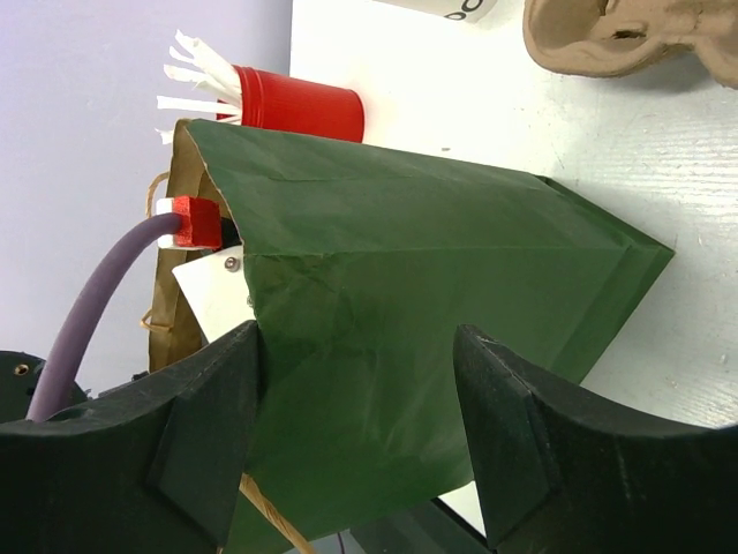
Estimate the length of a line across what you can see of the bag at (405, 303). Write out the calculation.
True span ~ 20.3 cm
Endpoints: (369, 520), (430, 156)
Span in the image = sqrt((430 - 369)**2 + (520 - 156)**2) = 369 px
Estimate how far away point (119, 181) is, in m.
0.69
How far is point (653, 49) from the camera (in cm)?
23.1
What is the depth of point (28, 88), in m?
0.61
